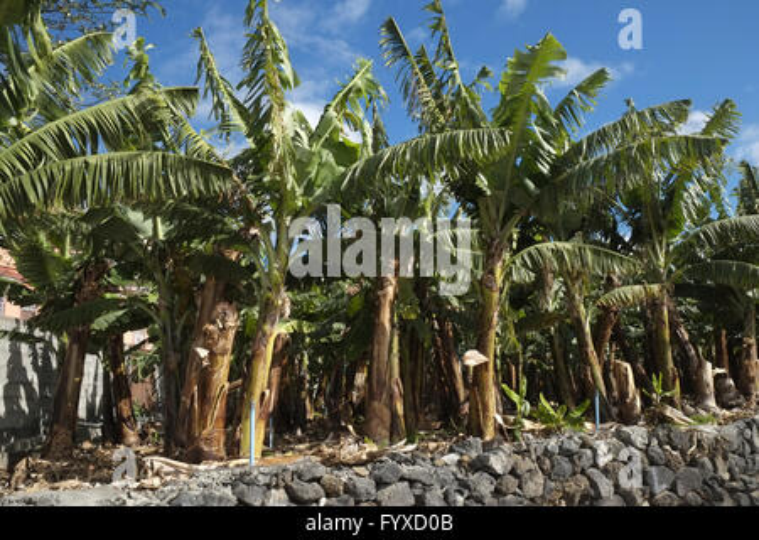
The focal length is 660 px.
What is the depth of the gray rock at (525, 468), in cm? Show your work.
Opposite edges: (512, 467), (537, 467)
True span: about 27.7 cm
Span in pixels = 537 - 512 = 25 px
Depth = focal length * true span / span in pixels = 660 * 27.7 / 25 = 731.3 cm
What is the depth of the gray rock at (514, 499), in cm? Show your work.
Opposite edges: (498, 502), (527, 502)
True span: about 31.3 cm
Span in pixels = 527 - 498 = 29 px
Depth = focal length * true span / span in pixels = 660 * 31.3 / 29 = 712.3 cm
